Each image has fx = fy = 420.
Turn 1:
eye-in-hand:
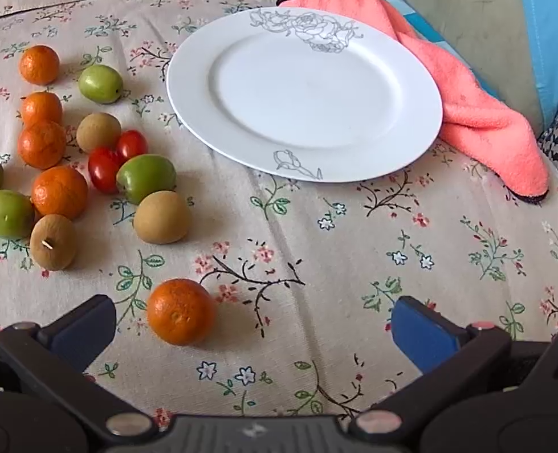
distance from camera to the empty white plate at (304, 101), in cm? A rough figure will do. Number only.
30
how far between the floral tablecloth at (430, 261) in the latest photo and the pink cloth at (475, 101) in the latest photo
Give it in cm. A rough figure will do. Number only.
16
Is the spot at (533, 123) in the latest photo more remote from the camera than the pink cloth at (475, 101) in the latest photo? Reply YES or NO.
YES
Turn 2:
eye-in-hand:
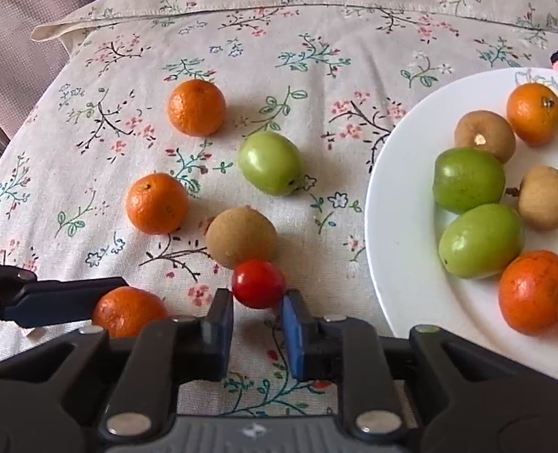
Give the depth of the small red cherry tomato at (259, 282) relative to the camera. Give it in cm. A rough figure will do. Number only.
14
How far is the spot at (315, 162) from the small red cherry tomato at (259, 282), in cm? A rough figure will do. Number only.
9
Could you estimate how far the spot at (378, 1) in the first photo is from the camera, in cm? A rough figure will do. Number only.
36
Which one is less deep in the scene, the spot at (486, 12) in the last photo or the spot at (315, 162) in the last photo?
spot at (315, 162) in the last photo
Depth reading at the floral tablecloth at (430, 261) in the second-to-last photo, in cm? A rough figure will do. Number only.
25
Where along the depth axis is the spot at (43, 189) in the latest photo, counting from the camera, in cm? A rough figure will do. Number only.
24
